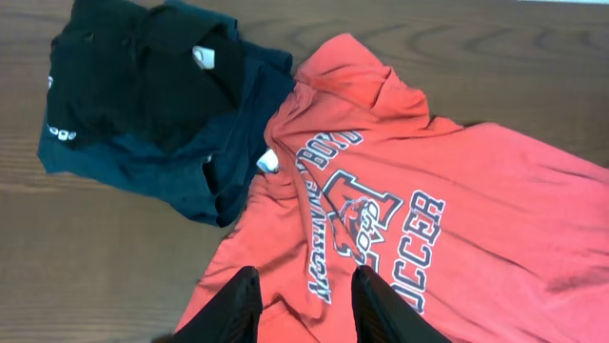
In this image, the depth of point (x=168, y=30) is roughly 359 mm.
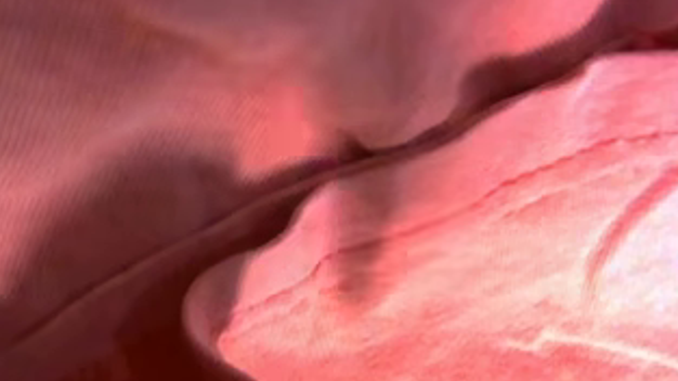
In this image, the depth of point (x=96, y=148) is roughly 77 mm.
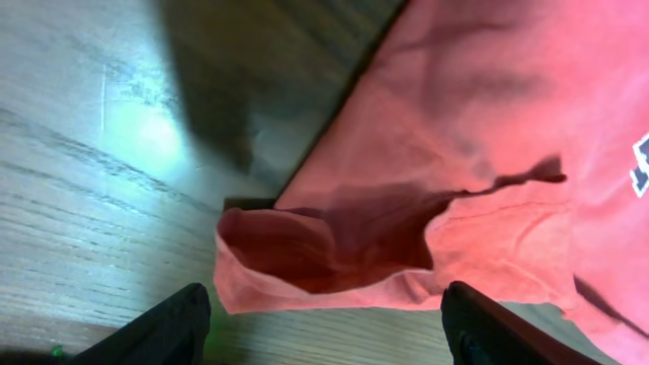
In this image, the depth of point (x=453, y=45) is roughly 123 mm.
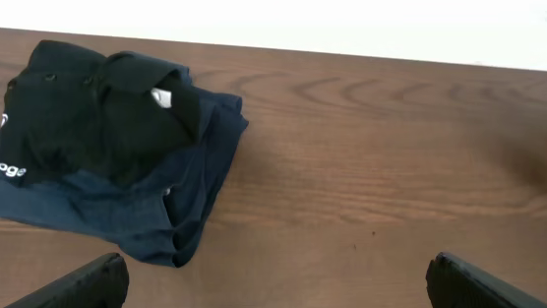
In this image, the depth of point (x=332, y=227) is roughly 465 mm.
